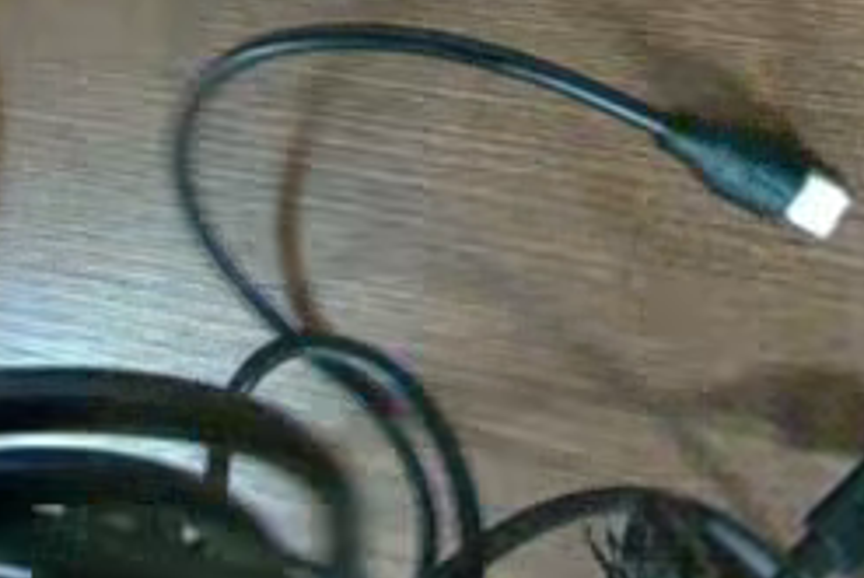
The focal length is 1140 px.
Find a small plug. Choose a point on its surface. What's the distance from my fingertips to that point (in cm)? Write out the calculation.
Where the fingertips would meet: at (411, 541), depth ≈ 9.5 cm
Small plug: at (753, 166), depth ≈ 16.3 cm
Ahead = object depth - fingertip depth = 16.3 - 9.5 = 6.8 cm
Right of the fingertips ≈ 4.9 cm
Down from the fingertips ≈ -2.9 cm
Straight-line distance = √(ahead² + right² + down²) = √(6.8² + 4.9² + (-2.9)²) = 8.9 cm
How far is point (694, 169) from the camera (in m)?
0.168
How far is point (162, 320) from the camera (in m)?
0.215
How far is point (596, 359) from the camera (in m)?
0.180
